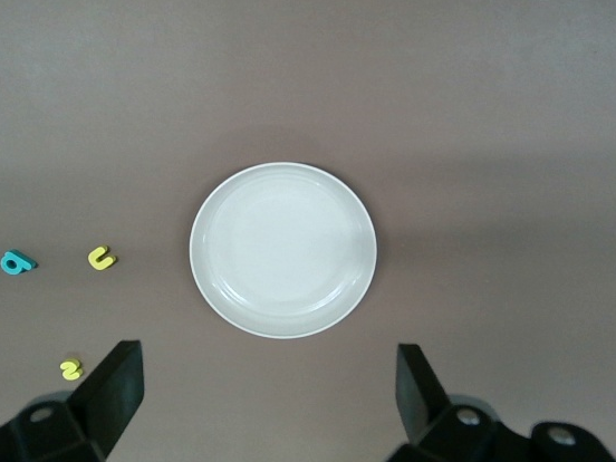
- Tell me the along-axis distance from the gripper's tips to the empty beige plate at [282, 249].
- about 12.3 inches
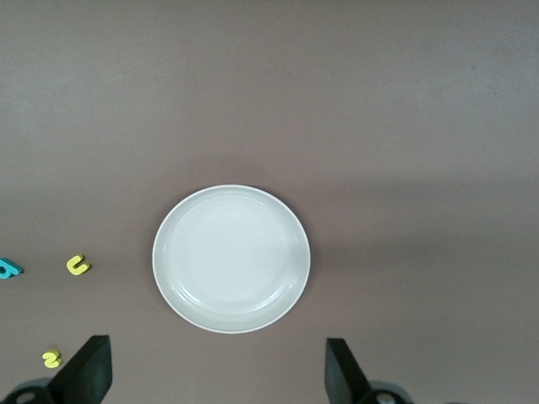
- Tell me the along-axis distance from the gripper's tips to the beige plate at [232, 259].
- about 12.3 inches
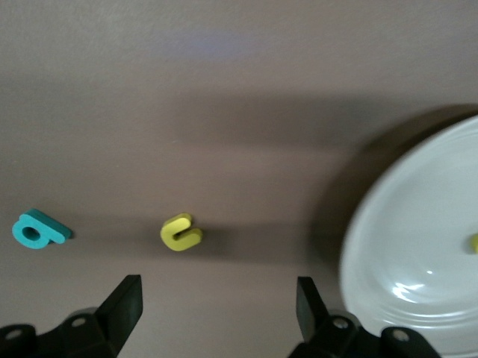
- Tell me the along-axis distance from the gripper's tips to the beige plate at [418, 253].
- about 1.9 inches
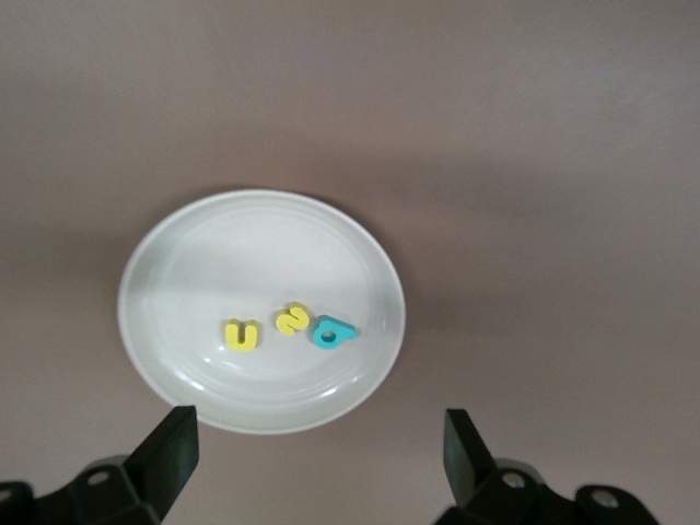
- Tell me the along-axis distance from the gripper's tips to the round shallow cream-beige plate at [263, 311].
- about 6.2 inches
